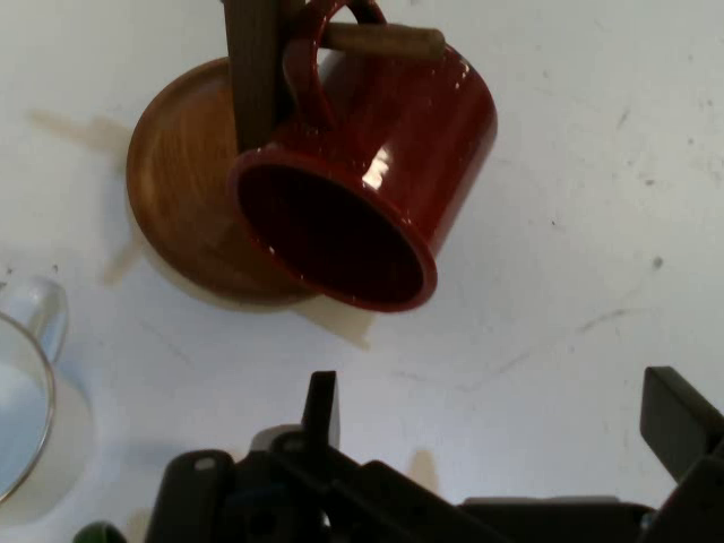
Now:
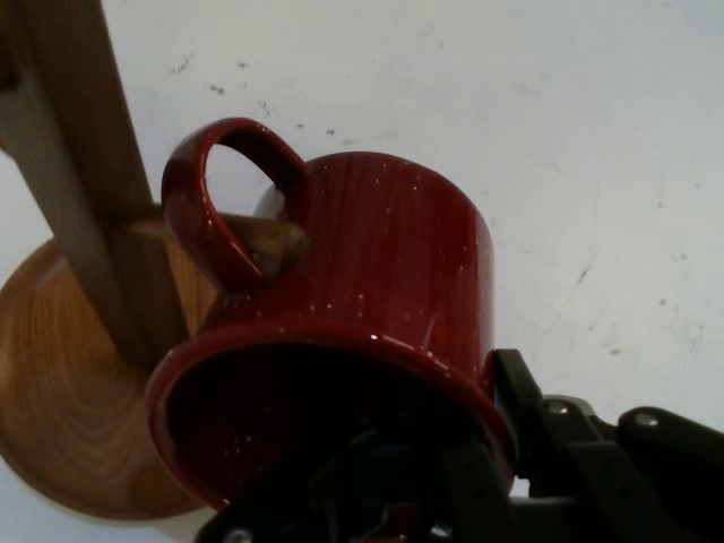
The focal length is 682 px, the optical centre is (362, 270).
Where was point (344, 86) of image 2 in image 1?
out of view
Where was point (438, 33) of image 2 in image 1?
out of view
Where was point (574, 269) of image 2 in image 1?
[615, 114]
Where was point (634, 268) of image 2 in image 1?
[667, 113]
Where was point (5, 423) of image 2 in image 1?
[154, 228]
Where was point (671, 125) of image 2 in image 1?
out of view
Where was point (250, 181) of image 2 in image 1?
hidden
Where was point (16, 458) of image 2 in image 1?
[166, 255]
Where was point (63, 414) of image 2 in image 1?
[199, 223]
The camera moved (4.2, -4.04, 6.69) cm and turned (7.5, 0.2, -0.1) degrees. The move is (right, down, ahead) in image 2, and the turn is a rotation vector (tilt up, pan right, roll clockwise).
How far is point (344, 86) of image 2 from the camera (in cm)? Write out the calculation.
Match in image 1: out of view, so can't triangulate
Depth by eye: about 42.8 cm
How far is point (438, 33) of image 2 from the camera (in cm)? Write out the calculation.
Match in image 1: out of view, so can't triangulate
Depth by eye: about 46.0 cm
